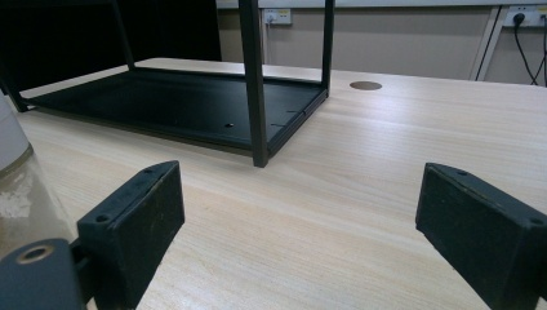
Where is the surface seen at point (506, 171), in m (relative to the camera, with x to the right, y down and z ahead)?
(0.249, 0.017, 0.297)

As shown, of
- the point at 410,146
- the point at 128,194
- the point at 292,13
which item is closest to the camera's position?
the point at 128,194

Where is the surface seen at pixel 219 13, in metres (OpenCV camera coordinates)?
(-0.323, -0.859, 1.700)

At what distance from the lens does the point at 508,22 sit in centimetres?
105.8

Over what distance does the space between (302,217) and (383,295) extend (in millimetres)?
84

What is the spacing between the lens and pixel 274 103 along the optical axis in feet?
1.468

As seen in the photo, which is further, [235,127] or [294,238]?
[235,127]

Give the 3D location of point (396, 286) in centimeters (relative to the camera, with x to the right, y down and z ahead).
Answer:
(7.9, 8.4, 17.8)

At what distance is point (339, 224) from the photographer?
0.749 feet

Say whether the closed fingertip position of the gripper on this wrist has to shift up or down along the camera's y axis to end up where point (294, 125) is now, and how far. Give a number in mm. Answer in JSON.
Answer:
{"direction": "up", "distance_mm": 46}

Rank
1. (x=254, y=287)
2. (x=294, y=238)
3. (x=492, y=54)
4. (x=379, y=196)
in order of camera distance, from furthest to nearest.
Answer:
1. (x=492, y=54)
2. (x=379, y=196)
3. (x=294, y=238)
4. (x=254, y=287)

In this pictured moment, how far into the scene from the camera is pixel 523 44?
1.067 meters

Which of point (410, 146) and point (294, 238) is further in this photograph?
point (410, 146)

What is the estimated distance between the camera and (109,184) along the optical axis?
0.942 feet

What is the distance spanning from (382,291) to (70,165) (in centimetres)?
34.1

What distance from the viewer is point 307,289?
17.7 centimetres

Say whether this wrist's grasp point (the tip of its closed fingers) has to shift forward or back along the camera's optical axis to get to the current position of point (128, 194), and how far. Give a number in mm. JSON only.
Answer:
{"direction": "back", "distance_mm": 43}

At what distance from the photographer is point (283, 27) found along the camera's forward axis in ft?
4.958

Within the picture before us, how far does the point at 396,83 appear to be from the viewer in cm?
59.8

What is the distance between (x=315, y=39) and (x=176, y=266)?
4.776 feet

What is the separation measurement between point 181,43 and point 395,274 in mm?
1552

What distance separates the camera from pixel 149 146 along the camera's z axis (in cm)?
35.7

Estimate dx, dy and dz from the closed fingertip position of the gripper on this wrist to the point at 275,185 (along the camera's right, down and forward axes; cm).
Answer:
(-0.7, 2.3, 16.5)

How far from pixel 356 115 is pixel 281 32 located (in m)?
1.249

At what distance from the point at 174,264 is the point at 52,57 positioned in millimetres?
1212

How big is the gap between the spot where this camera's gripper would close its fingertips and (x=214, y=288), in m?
0.113
